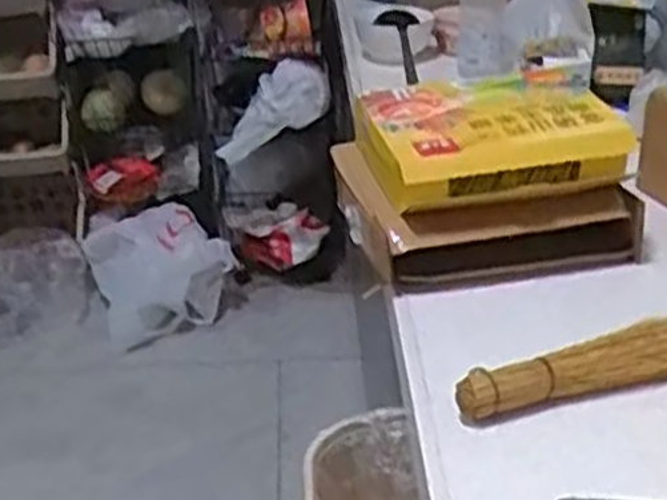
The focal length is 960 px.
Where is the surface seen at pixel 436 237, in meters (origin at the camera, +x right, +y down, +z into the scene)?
(0.100, -0.012, 0.943)

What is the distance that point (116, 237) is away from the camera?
2.182 m

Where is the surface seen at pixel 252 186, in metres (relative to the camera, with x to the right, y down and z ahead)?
(-0.198, -0.154, 2.342)

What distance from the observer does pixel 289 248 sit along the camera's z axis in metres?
2.440

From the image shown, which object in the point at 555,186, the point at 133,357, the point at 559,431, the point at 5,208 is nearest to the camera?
the point at 559,431

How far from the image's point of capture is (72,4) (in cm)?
242.3

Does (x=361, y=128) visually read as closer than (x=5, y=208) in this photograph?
Yes

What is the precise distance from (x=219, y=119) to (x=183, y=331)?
696mm

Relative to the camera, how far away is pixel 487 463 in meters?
0.728

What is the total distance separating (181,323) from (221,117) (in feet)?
2.272

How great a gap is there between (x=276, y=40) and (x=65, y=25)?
510 millimetres

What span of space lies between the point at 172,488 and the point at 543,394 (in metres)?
1.267

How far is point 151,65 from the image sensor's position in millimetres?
2482

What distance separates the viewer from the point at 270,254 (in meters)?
2.433

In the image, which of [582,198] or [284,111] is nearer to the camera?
[582,198]

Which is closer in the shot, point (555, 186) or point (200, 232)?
point (555, 186)

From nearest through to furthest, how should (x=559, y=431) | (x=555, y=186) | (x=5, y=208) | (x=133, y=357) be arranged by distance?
(x=559, y=431) < (x=555, y=186) < (x=133, y=357) < (x=5, y=208)

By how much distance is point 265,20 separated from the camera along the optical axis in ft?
7.400

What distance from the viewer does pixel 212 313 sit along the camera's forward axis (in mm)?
2376

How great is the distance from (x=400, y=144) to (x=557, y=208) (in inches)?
6.71

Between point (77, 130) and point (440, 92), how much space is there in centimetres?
169.1

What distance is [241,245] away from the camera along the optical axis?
7.866 ft

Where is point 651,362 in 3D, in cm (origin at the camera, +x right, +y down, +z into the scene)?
(26.5, 9.4, 80.0)
